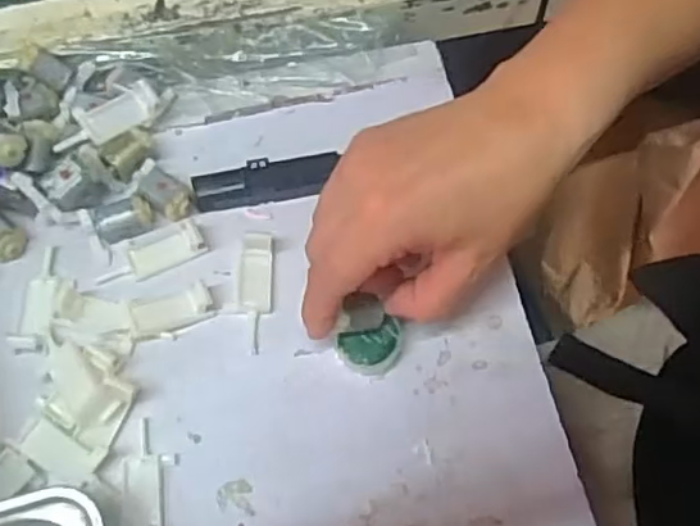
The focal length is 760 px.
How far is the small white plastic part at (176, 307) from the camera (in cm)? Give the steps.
Edge pixels: (131, 324), (214, 299)
Real size ≈ 4.4 cm
Size in pixels = √((214 − 131)² + (324 − 299)²) = 87 px
Depth = focal length × real size ÷ size in pixels = 760 × 4.4 ÷ 87 = 38.4 cm
